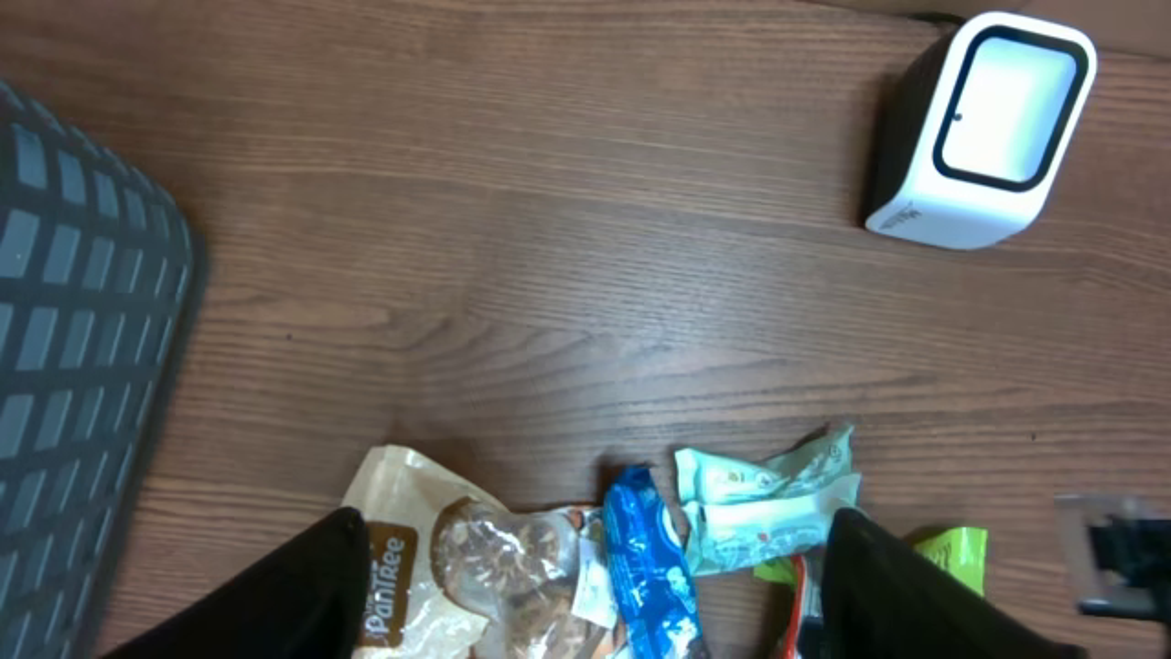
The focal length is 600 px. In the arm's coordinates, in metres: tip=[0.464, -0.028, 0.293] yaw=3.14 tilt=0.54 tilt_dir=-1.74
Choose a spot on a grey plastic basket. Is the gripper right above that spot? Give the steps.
Grey plastic basket: at (99, 244)
Spot straight below the gripper: (541, 415)
Gap right in the image ≈ -0.207 m
Gap up in the image ≈ 0.085 m
Image right, in the arm's axes = (cos(yaw), sin(yaw)) = (cos(3.14), sin(3.14)) = (-1.000, 0.002)
Image up, in the arm's axes = (-sin(yaw), cos(yaw)) = (-0.002, -1.000)
Move = gap right * image right + gap up * image up = -0.207 * (-1.000, 0.002) + 0.085 * (-0.002, -1.000) = (0.207, -0.085) m
Goal = tip + move = (0.464, -0.028) + (0.207, -0.085) = (0.671, -0.113) m
Distance to move = sqrt(0.207^2 + (-0.085)^2) = 0.224 m
Lined up (within 0.02 m)? 0.224 >= 0.02, so no
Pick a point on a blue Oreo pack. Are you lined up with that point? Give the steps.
Blue Oreo pack: at (644, 551)
Spot straight below the gripper: (541, 415)
Gap right in the image ≈ 0.061 m
Gap up in the image ≈ -0.077 m
Image right, in the arm's axes = (cos(yaw), sin(yaw)) = (cos(3.14), sin(3.14)) = (-1.000, 0.002)
Image up, in the arm's axes = (-sin(yaw), cos(yaw)) = (-0.002, -1.000)
Move = gap right * image right + gap up * image up = 0.061 * (-1.000, 0.002) + (-0.077) * (-0.002, -1.000) = (-0.061, 0.077) m
Goal = tip + move = (0.464, -0.028) + (-0.061, 0.077) = (0.403, 0.049) m
Distance to move = sqrt((-0.061)^2 + 0.077^2) = 0.098 m
Lined up (within 0.02 m)? 0.098 >= 0.02, so no
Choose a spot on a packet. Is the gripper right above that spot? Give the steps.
Packet: at (754, 531)
Spot straight below the gripper: (541, 415)
Gap right in the image ≈ 0.130 m
Gap up in the image ≈ -0.069 m
Image right, in the arm's axes = (cos(yaw), sin(yaw)) = (cos(3.14), sin(3.14)) = (-1.000, 0.002)
Image up, in the arm's axes = (-sin(yaw), cos(yaw)) = (-0.002, -1.000)
Move = gap right * image right + gap up * image up = 0.130 * (-1.000, 0.002) + (-0.069) * (-0.002, -1.000) = (-0.130, 0.069) m
Goal = tip + move = (0.464, -0.028) + (-0.130, 0.069) = (0.334, 0.041) m
Distance to move = sqrt((-0.130)^2 + 0.069^2) = 0.147 m
Lined up (within 0.02 m)? 0.147 >= 0.02, so no
